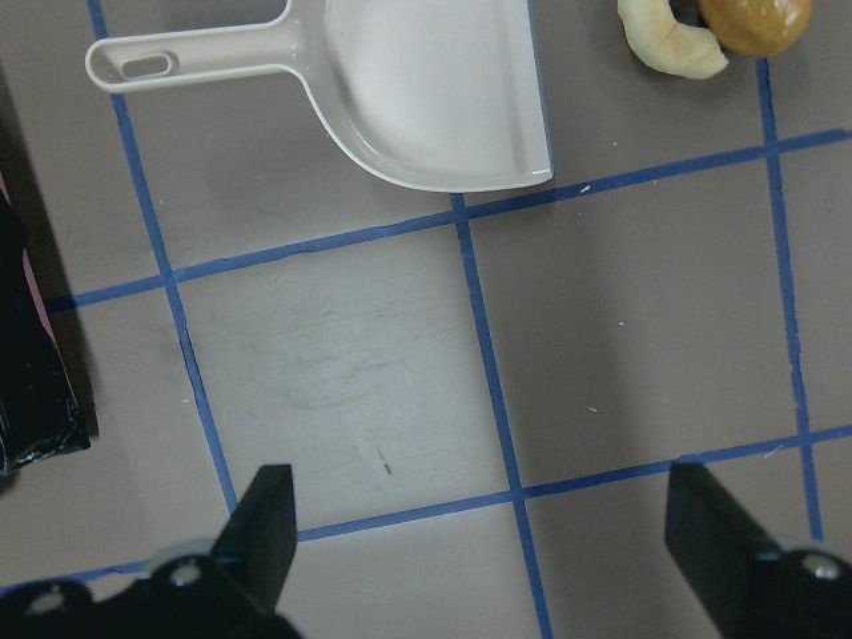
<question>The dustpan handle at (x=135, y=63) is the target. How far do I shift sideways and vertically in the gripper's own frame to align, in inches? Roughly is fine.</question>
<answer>Move the gripper 8 in left and 6 in up.</answer>
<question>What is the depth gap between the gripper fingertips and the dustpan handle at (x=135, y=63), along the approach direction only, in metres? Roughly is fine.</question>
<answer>0.27 m along the approach axis.</answer>
